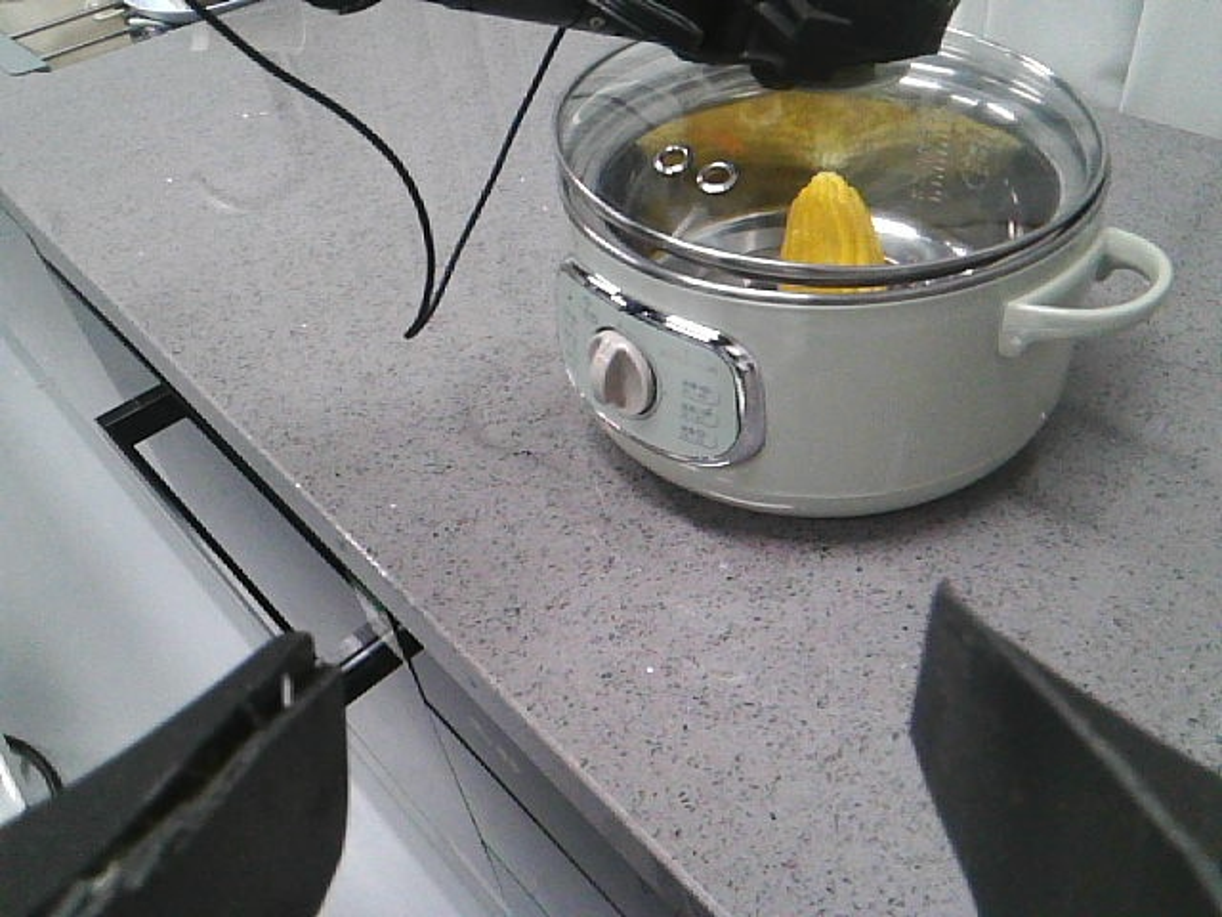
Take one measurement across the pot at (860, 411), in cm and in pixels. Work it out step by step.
True size ≈ 24.5 cm
Edge pixels: (554, 289), (1170, 260)
Size in pixels = √((1170 − 554)² + (289 − 260)²) = 617 px
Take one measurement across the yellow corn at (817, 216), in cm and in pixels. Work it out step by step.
True size ≈ 4.4 cm
Edge pixels: (787, 215), (873, 220)
Size in pixels = √((873 − 787)² + (220 − 215)²) = 86 px
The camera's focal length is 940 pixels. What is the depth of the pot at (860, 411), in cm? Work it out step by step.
Depth = focal length × true size / size in pixels = 940 × 24.5 / 617 = 37.3 cm
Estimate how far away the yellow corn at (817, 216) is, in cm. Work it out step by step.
Depth = focal length × true size / size in pixels = 940 × 4.4 / 86 = 48.1 cm
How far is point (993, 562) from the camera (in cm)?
41.4
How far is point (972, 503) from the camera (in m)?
0.440
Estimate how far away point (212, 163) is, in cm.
78.4
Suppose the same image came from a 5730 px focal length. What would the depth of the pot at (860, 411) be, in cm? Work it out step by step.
Depth = focal length × true size / size in pixels = 5730 × 24.5 / 617 = 227.5 cm
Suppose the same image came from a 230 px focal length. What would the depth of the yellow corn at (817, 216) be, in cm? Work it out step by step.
Depth = focal length × true size / size in pixels = 230 × 4.4 / 86 = 11.8 cm
